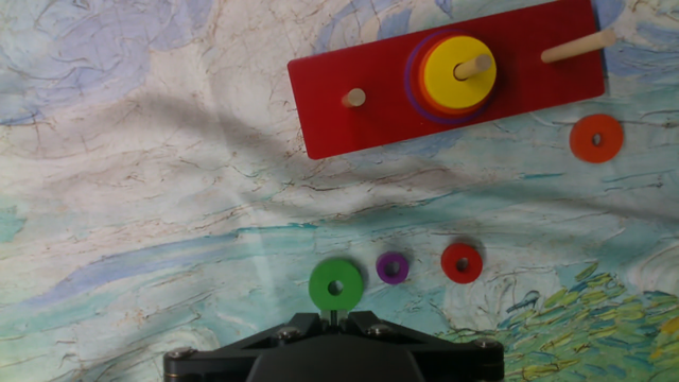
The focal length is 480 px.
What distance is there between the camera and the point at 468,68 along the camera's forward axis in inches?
9.24

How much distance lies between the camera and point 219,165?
0.288 metres

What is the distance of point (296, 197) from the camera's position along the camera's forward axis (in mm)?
291

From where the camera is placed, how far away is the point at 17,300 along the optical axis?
0.292 metres

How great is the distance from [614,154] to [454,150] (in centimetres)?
9.8

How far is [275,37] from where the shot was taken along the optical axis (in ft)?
0.928

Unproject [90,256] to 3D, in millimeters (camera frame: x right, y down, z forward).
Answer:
(-152, 42, 291)

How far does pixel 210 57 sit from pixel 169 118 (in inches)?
1.70

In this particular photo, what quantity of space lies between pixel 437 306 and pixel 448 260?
31mm

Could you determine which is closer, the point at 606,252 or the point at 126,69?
the point at 126,69

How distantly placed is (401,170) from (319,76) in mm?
74

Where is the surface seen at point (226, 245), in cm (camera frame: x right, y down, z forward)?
(-7.1, 3.6, 29.3)

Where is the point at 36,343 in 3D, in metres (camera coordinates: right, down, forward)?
(-0.188, 0.096, 0.295)

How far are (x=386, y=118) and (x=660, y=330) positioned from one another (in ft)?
0.741

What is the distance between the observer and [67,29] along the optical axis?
0.910 feet

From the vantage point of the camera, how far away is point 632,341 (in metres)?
0.311

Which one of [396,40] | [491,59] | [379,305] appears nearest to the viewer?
[491,59]

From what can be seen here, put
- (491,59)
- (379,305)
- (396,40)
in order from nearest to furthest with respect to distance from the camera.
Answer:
(491,59) → (396,40) → (379,305)

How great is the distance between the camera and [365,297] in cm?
30.1

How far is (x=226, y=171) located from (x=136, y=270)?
8.2cm

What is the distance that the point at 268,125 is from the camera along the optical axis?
287mm

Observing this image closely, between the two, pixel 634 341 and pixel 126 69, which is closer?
pixel 126 69

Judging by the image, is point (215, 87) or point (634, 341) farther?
point (634, 341)
